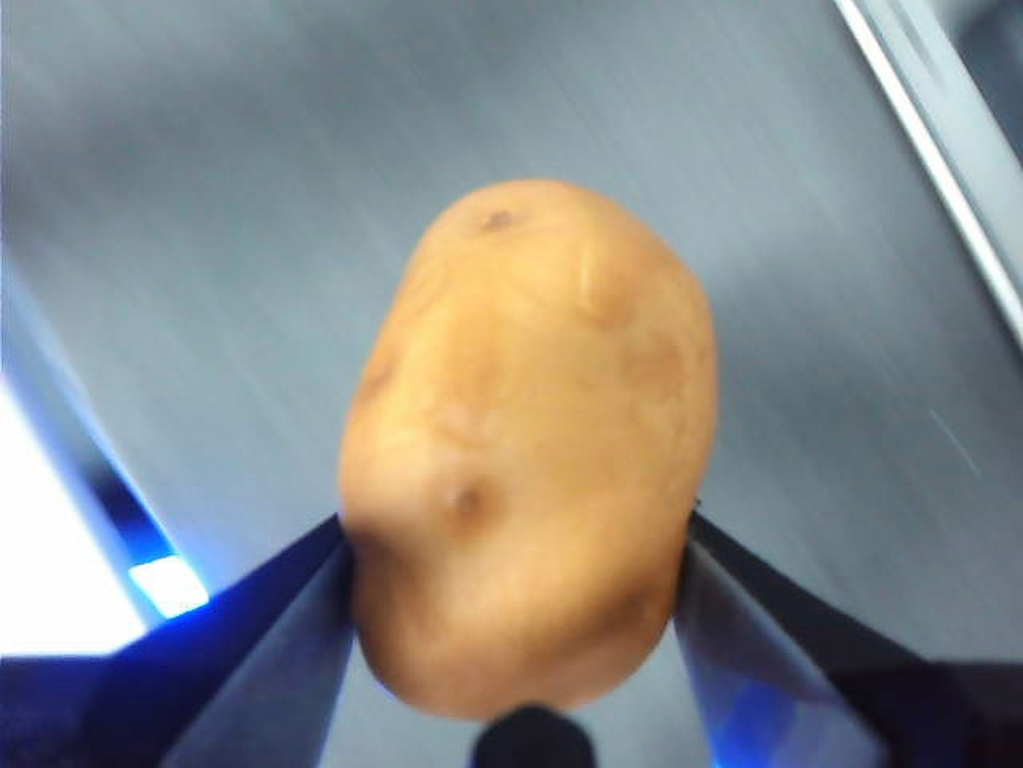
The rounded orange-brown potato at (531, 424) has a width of 5 cm.
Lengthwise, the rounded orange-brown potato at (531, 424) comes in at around 8 cm.
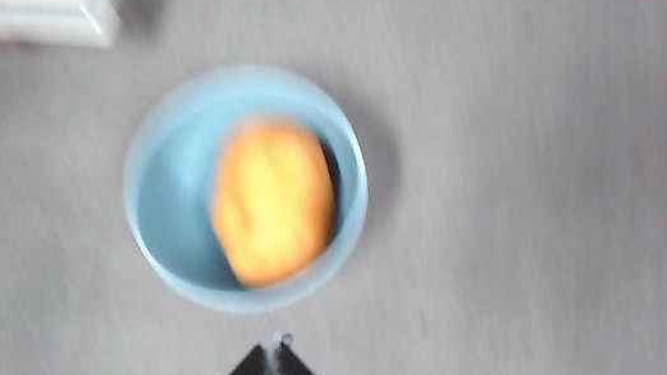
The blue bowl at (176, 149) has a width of 12 cm.
